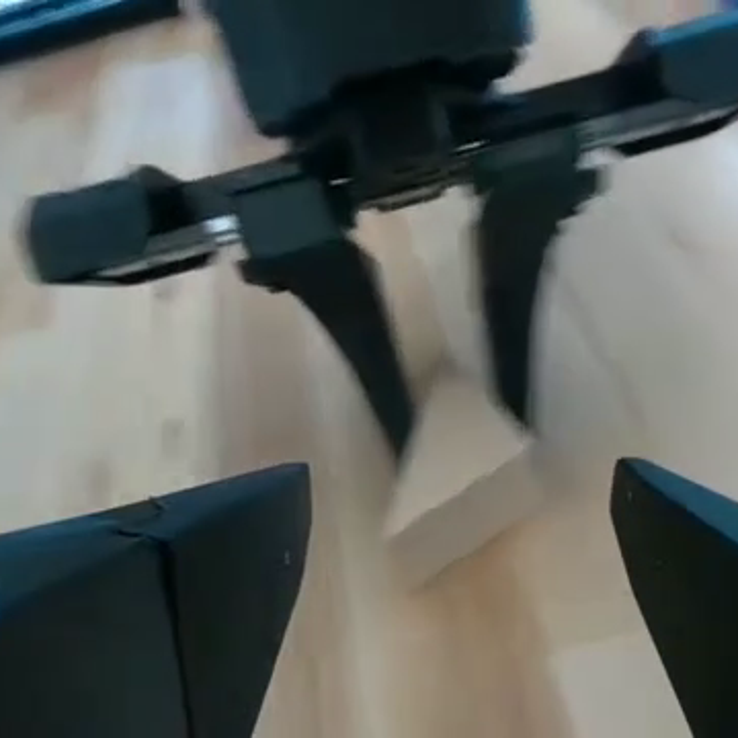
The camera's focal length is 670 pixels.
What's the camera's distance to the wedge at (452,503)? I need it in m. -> It's roughly 0.164 metres from the lens.
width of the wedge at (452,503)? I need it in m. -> Something like 0.039 metres.
